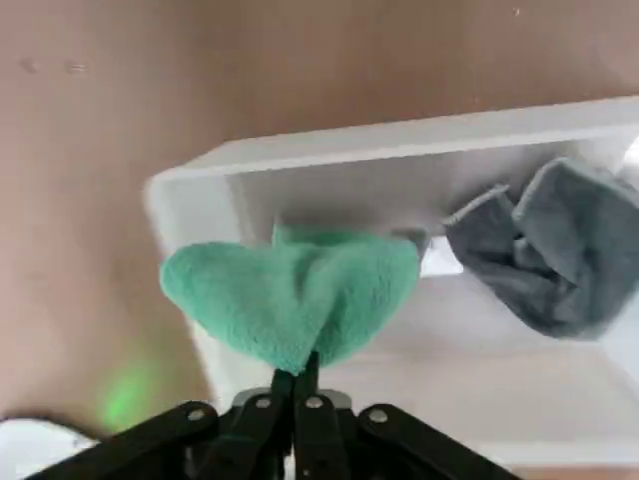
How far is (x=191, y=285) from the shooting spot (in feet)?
0.539

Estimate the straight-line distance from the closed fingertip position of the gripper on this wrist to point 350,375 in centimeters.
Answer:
22.3

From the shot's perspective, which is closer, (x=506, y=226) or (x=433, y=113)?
(x=433, y=113)

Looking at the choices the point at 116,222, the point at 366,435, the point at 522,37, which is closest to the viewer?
the point at 366,435

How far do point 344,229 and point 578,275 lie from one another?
0.172 meters

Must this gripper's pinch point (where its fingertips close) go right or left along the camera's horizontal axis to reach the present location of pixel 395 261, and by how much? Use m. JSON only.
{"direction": "right", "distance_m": 0.044}

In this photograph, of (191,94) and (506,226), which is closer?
(191,94)

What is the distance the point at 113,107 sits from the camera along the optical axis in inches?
10.64

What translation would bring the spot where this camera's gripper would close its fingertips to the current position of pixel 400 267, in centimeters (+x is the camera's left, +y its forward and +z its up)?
(-4.6, 2.7, 4.0)

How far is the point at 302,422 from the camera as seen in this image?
99mm

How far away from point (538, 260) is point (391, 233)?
0.361 ft

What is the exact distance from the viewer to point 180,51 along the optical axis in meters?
0.250

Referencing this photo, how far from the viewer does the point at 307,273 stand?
173mm

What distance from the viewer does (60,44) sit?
0.824 feet

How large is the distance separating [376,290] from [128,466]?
0.114 meters

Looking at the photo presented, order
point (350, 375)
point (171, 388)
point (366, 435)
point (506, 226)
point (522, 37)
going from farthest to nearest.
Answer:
point (171, 388)
point (350, 375)
point (506, 226)
point (522, 37)
point (366, 435)

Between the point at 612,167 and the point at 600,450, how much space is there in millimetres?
205

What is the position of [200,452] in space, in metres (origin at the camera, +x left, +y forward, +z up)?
(0.025, 0.080, -0.043)

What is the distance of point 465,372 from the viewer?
1.148 ft

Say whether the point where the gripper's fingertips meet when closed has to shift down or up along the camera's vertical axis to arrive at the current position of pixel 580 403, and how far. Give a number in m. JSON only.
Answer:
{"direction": "down", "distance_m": 0.078}

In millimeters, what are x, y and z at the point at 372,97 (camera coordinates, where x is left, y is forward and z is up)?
(-35, 258, 99)

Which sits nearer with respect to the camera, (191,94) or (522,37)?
(522,37)

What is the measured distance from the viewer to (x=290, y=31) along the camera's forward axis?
0.789 ft

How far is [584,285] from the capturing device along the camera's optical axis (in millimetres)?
276

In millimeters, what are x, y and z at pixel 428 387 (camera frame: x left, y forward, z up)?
(-95, 342, -126)

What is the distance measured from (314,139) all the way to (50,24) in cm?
18.5

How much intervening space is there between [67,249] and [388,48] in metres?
0.308
